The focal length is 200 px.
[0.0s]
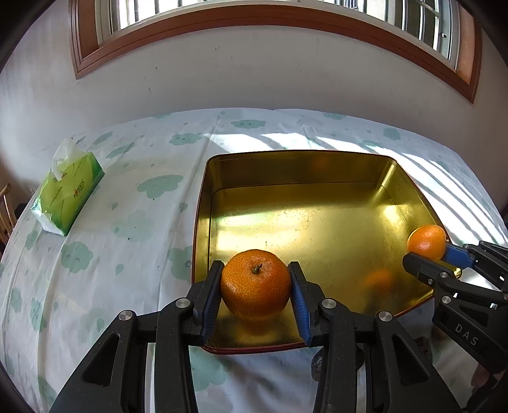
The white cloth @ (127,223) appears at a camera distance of 0.199 m.
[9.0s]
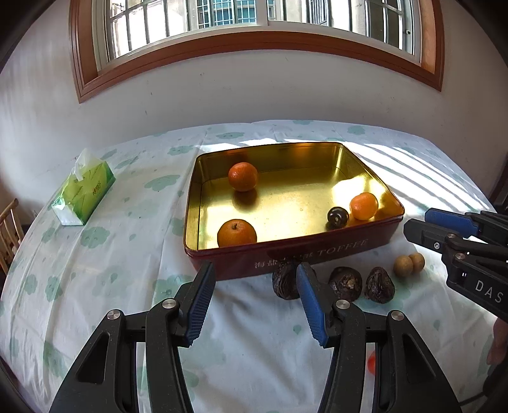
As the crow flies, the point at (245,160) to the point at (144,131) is 0.565 m.
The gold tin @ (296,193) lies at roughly 0.274 m from the camera.
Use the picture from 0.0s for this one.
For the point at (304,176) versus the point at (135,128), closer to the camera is the point at (304,176).
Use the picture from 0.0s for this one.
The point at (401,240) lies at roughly 0.181 m from the camera.
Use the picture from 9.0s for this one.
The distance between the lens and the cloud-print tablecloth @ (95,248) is 0.214 m.
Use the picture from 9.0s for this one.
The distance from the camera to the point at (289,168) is 0.314 m.
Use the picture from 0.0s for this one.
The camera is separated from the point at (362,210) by 0.209 m.
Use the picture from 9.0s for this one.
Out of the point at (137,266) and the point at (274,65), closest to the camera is the point at (137,266).
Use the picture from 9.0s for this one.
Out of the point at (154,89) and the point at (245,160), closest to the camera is the point at (245,160).
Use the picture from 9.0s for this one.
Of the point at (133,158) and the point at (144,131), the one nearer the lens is the point at (133,158).
